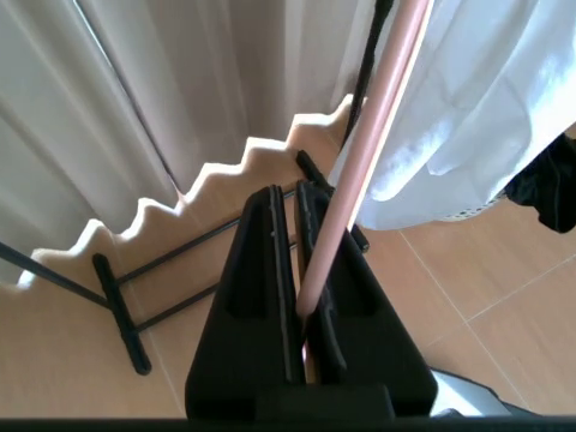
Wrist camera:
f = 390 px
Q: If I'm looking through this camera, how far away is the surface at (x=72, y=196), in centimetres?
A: 99
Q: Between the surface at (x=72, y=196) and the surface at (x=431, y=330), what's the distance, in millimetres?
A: 1040
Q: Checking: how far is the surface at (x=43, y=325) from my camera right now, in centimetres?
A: 109
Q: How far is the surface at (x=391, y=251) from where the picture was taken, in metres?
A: 1.20
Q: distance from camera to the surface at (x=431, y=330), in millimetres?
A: 1106
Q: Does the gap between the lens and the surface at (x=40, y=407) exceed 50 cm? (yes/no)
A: Yes.
